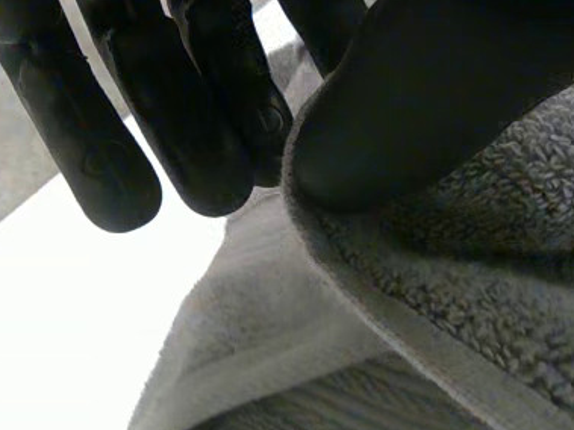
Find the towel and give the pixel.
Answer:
[523, 339]

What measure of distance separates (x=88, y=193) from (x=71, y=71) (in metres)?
0.024

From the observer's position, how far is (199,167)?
0.425 feet

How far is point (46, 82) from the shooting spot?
4.59 inches

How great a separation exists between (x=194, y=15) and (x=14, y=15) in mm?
41

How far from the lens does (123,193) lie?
0.392 ft

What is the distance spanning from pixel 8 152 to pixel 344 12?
561mm

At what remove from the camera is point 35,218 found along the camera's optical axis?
57.9 centimetres

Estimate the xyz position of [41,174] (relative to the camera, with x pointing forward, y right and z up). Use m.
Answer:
(0.640, -0.266, 0.043)

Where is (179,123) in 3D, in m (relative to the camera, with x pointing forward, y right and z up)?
(0.128, -0.023, 0.020)

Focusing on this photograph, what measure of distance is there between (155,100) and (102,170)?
0.020 m

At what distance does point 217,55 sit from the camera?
138mm

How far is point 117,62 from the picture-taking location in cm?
12.6

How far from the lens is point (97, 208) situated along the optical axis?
12.0cm

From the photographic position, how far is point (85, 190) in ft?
0.391
